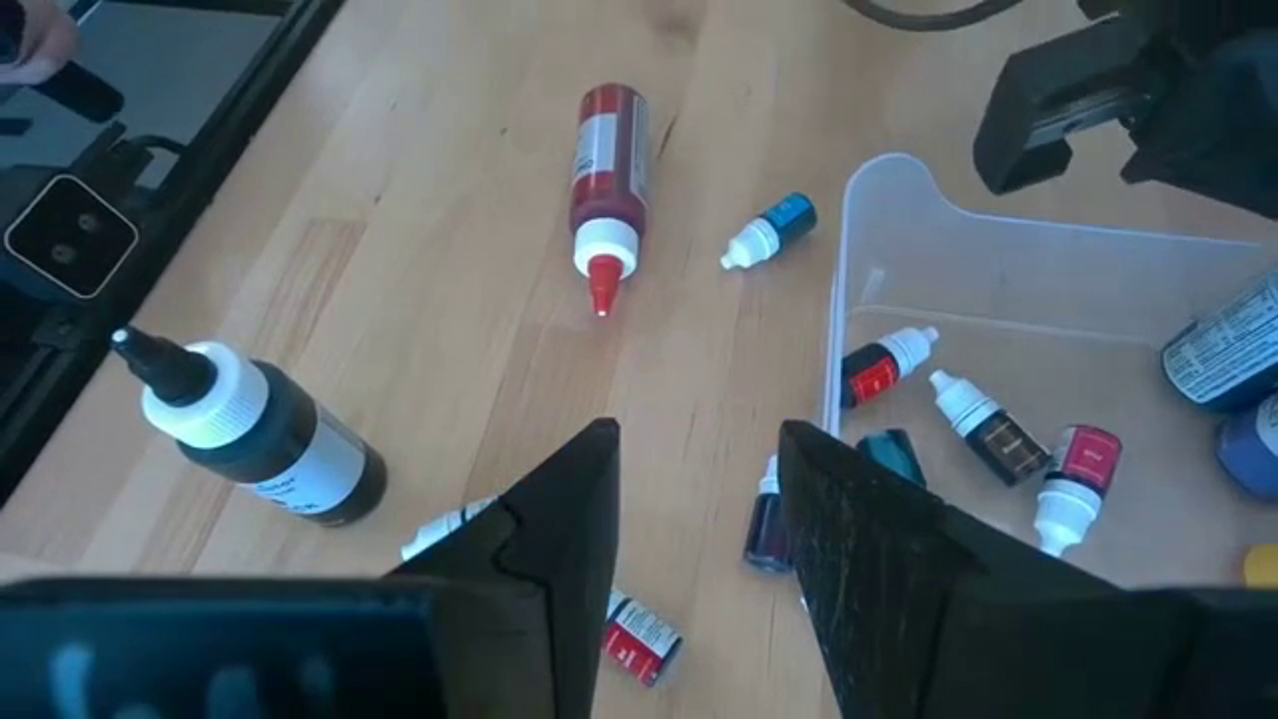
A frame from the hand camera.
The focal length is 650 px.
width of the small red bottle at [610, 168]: 3.3 centimeters
